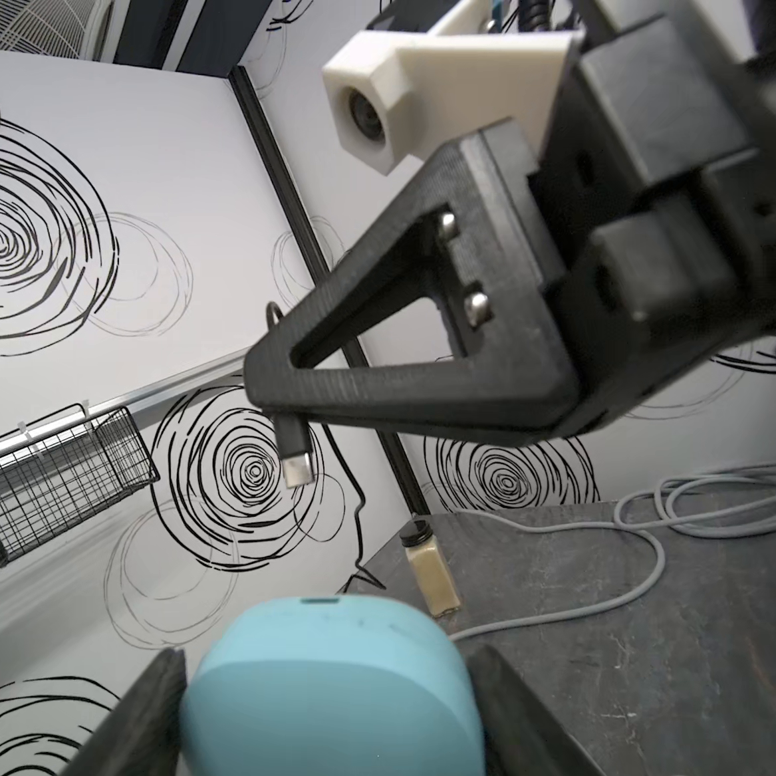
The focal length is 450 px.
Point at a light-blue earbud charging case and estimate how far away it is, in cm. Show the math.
Position in the image: (330, 696)
Opposite edges: (183, 696), (473, 696)
Span in pixels = 473 − 183 = 290 px
Real span ≈ 5.2 cm
Depth = focal length × real span ÷ span in pixels = 450 × 5.2 ÷ 290 = 8.1 cm
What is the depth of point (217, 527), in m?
0.72
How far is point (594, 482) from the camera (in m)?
0.69
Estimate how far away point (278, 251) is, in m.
0.91
